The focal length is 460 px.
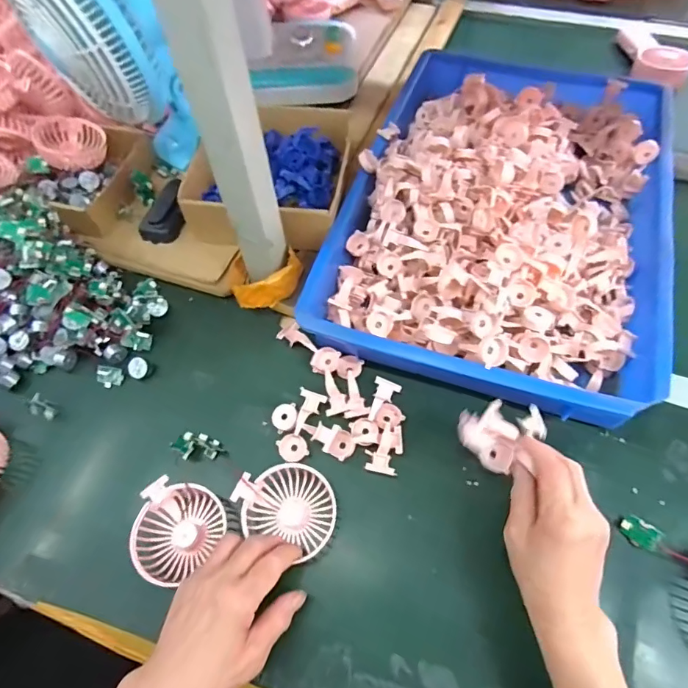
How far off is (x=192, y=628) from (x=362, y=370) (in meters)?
0.291

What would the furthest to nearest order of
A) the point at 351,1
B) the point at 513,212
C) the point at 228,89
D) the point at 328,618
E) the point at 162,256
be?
the point at 351,1, the point at 162,256, the point at 513,212, the point at 328,618, the point at 228,89

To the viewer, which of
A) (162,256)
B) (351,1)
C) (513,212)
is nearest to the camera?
(513,212)

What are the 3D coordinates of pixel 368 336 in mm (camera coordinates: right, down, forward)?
(27, -8, 502)

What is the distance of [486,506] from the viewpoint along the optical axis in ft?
1.468

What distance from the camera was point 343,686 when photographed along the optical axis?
15.53 inches

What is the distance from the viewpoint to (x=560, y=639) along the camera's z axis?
33.4cm

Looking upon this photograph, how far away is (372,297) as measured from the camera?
0.536m

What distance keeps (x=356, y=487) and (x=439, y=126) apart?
475 mm

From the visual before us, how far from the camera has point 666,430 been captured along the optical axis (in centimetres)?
47.3

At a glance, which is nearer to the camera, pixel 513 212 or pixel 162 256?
pixel 513 212

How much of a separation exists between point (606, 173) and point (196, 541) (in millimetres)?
682

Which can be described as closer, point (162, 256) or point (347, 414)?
point (347, 414)

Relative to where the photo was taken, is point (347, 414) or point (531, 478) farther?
point (347, 414)

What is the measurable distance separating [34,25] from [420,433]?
58.7 centimetres

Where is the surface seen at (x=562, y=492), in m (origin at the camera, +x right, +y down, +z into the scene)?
(0.169, 0.115, 0.352)

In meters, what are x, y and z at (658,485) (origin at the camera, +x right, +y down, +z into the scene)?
(0.310, 0.139, 0.448)

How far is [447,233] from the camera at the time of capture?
528 mm

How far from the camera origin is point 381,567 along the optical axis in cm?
44.2

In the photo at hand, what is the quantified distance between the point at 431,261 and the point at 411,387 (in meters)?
0.145

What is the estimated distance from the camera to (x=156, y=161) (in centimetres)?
67.9

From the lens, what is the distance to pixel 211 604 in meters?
0.343

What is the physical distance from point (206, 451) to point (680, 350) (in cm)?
236.3
